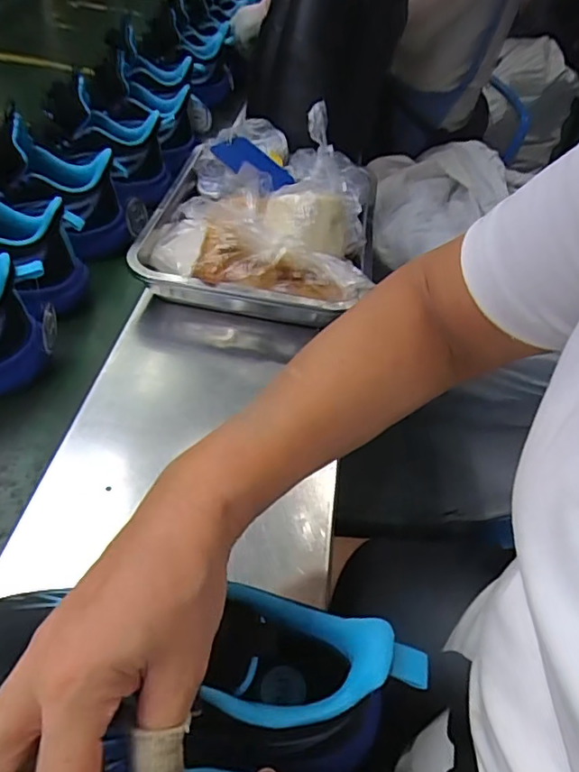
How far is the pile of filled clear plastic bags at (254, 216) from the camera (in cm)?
66.2
